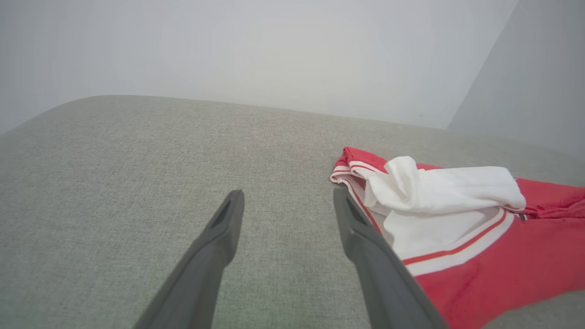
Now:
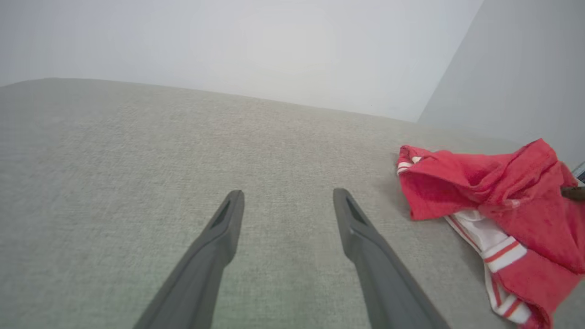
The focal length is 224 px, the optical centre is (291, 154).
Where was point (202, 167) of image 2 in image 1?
[253, 177]
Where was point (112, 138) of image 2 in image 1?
[171, 151]
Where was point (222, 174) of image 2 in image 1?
[271, 184]
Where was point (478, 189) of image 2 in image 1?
moved
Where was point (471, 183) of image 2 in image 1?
moved
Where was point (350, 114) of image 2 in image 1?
[382, 124]
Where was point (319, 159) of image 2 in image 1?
hidden
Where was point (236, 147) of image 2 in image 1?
[280, 158]
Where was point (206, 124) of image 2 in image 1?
[250, 137]
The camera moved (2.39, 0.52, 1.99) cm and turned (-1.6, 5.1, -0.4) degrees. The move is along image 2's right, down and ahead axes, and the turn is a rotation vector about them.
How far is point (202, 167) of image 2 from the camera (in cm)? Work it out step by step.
Same point in image 1: (253, 177)
Lens distortion: small
With the camera's turn undone = (253, 177) rotated by (1.6, -5.1, 0.4) degrees = (232, 171)
Shift in x = 232 - 202 = 30 px
Pixels from centre = 232 - 291 = -59 px
Depth = (focal length · move right - pixels from centre · move ahead) / shift = (224 · 2.39 - (-59) · 1.99) / 30 = (535.36 - (-117.41)) / 30 = 652.77 / 30 = 21.8 cm
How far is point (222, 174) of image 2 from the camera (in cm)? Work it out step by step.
Same point in image 1: (271, 184)
Lens distortion: small
With the camera's turn undone = (271, 184) rotated by (1.6, -5.1, 0.4) degrees = (251, 178)
Shift in x = 251 - 222 = 29 px
Pixels from centre = 251 - 291 = -40 px
Depth = (focal length · move right - pixels from centre · move ahead) / shift = (224 · 2.39 - (-40) · 1.99) / 29 = (535.36 - (-79.6)) / 29 = 614.96 / 29 = 21.2 cm
